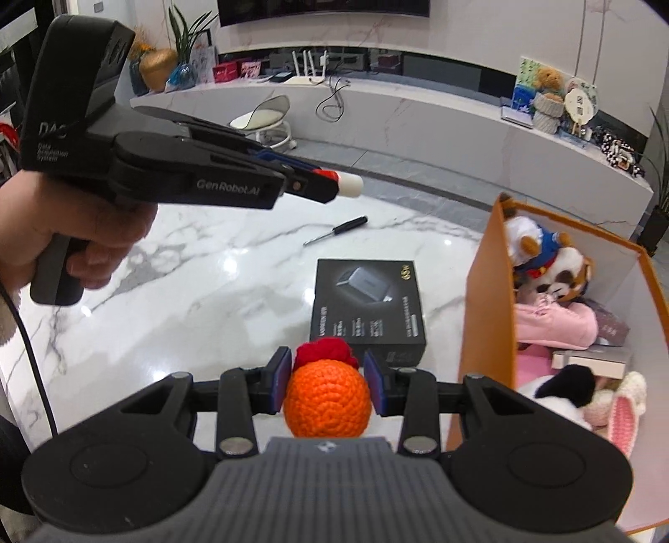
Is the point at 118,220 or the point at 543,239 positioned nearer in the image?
the point at 118,220

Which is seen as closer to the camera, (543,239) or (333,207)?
(543,239)

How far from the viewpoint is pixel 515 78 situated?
105.2cm

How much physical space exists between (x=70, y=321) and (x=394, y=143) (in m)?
1.418

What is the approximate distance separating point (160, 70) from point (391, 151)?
1.746 meters

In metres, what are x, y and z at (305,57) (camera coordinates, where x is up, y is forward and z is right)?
(1.202, 1.366, -0.131)

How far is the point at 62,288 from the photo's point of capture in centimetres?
14.6

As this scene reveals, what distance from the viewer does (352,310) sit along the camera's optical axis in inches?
11.00

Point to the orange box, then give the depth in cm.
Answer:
(487, 293), 25.0 cm

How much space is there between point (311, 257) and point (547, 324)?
10.97 inches

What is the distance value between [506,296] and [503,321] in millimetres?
18

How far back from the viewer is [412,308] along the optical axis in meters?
0.278

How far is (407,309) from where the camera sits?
278 mm

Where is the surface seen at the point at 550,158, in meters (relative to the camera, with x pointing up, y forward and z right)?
(0.523, 1.013, 0.942)

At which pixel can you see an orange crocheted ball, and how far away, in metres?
[328,402], 0.102 metres

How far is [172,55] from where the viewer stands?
1578mm

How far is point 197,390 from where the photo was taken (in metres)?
0.084

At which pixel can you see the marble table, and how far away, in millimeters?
[209, 267], 386 millimeters

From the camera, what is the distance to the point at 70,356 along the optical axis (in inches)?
11.60

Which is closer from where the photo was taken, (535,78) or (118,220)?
(118,220)
